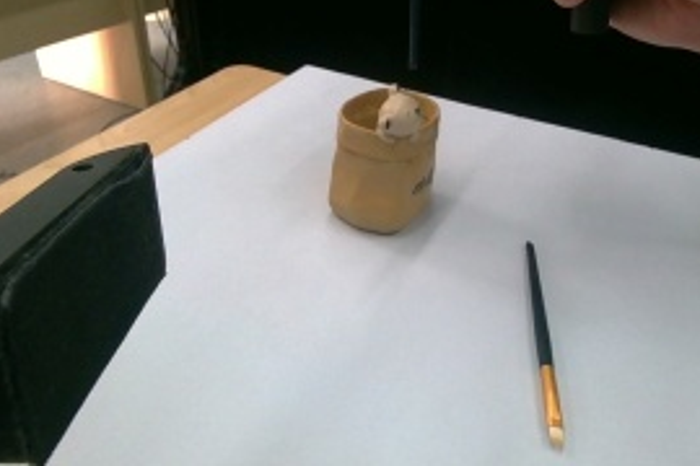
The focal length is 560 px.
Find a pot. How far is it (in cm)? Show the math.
Position in the image: (387, 161)
Endpoints: (336, 154), (434, 166)
Span in the image = √((434 − 336)² + (166 − 154)²) = 99 px
Actual span ≈ 6.8 cm
Depth = focal length × actual span / span in the image = 560 × 6.8 / 99 = 38.5 cm
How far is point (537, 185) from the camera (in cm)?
46.4
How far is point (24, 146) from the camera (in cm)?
177.3
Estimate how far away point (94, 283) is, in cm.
7.3
